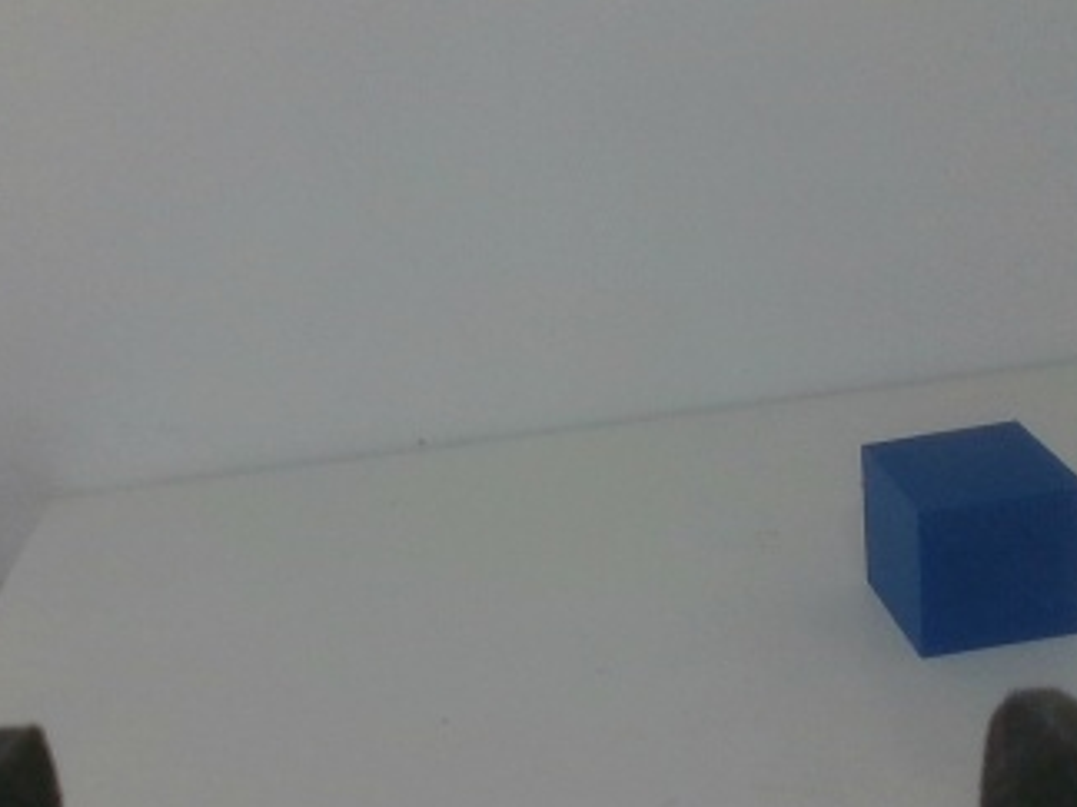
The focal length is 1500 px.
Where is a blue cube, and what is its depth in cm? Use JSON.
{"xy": [972, 496], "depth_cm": 42.4}
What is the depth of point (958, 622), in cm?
43.6
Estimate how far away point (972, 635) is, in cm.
43.9
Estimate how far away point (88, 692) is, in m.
0.486
